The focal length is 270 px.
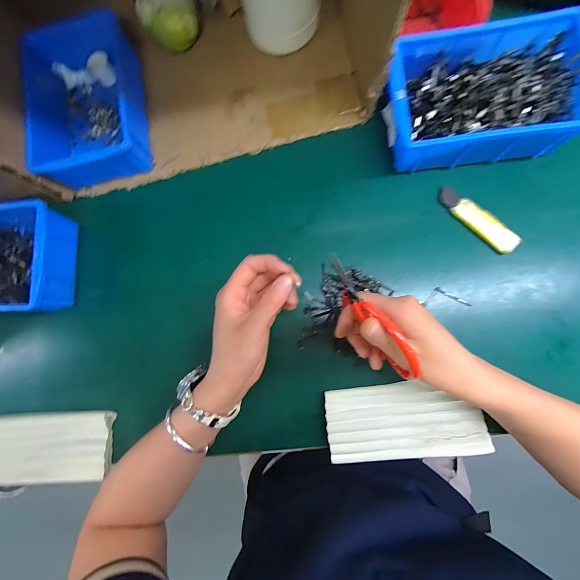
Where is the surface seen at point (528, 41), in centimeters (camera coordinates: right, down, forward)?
(27.3, -28.4, 31.9)

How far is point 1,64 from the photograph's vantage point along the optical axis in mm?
353

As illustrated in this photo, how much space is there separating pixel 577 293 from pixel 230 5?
23.06 inches

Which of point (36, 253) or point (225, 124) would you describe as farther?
point (225, 124)

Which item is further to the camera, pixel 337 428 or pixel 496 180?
pixel 496 180

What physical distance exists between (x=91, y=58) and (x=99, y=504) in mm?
567

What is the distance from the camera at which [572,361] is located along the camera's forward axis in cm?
31.4

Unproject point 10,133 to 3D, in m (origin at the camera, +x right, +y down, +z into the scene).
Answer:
(-0.332, -0.186, 0.321)

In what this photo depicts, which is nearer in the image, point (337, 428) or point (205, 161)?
point (337, 428)

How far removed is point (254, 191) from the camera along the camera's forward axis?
1.240ft

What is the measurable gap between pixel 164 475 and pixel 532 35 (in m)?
0.629

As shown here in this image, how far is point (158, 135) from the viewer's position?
39.5 centimetres

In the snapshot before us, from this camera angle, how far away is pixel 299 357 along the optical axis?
1.107 feet

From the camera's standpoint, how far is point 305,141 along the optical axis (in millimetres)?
375

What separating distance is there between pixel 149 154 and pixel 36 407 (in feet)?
1.385

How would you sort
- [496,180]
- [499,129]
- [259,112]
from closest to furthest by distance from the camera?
[499,129] → [496,180] → [259,112]

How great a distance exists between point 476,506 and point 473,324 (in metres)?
0.320

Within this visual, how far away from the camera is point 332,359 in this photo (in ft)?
1.081

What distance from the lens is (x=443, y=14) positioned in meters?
0.386

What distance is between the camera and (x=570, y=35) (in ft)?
0.999

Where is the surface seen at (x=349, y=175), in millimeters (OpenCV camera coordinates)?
(81, -155, 374)

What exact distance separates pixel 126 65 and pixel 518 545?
85.2 centimetres

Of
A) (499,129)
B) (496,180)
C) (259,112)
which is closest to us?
(499,129)
